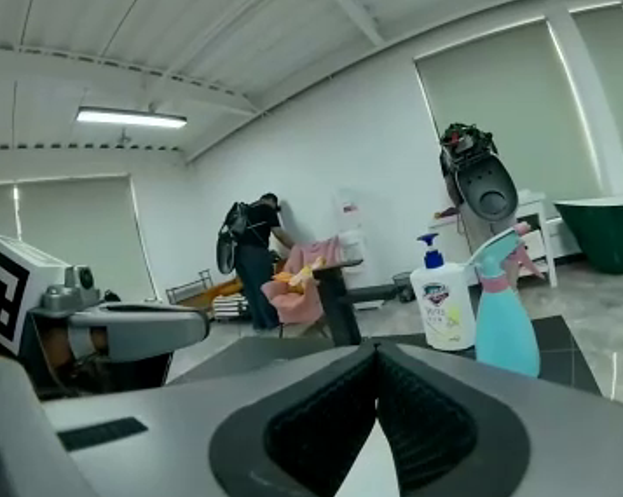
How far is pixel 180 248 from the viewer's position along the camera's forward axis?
4546 mm

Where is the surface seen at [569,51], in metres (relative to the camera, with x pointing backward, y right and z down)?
(-1.301, 2.368, -1.872)

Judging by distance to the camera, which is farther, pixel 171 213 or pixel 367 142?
pixel 171 213

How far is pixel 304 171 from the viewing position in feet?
10.69

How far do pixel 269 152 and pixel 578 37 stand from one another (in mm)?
3915

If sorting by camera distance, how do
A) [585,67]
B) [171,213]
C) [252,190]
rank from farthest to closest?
[171,213] > [252,190] > [585,67]

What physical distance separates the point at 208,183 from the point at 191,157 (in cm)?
59.6

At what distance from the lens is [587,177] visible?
159.5cm

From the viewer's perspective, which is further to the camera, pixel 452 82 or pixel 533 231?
pixel 452 82

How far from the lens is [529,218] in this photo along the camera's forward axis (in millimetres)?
1651

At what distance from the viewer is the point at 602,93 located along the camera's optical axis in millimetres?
1223

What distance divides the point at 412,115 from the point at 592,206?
75.24 inches

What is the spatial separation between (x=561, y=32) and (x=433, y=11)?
135.0cm

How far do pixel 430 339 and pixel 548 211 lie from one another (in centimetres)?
262.3

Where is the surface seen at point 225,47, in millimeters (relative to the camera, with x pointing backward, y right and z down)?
(-2141, -920, -1867)

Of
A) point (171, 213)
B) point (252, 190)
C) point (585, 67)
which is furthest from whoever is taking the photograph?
point (171, 213)

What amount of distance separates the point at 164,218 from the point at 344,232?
325.4 cm

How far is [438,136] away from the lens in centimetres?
233.1

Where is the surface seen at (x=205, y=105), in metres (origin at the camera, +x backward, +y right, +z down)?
(-2.799, -1.299, -1.596)

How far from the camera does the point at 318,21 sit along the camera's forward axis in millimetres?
1978

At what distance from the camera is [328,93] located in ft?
9.35

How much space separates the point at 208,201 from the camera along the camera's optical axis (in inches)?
175.77

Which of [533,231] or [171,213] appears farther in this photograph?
[171,213]
